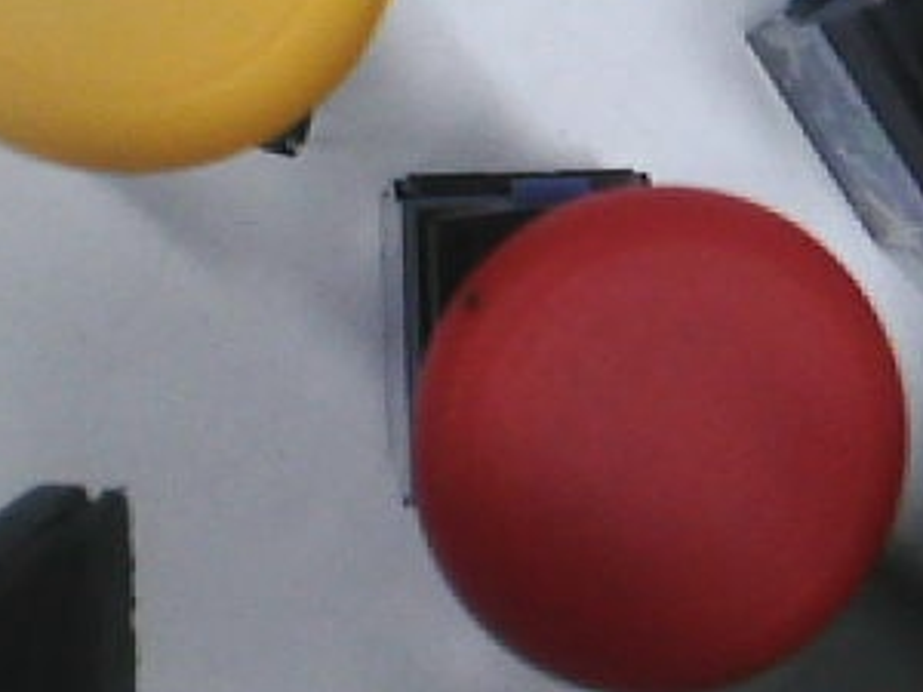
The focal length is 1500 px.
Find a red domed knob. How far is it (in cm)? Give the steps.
Pixel: (659, 441)
Opposite edges: (413, 441), (906, 441)
Size in the image = 906 - 413 = 493 px
Physical size ≈ 3.8 cm
Depth = focal length × physical size / size in the image = 1500 × 3.8 / 493 = 11.6 cm
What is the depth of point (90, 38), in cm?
10.2
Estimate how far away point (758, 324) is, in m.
0.113
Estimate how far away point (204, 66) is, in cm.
10.3
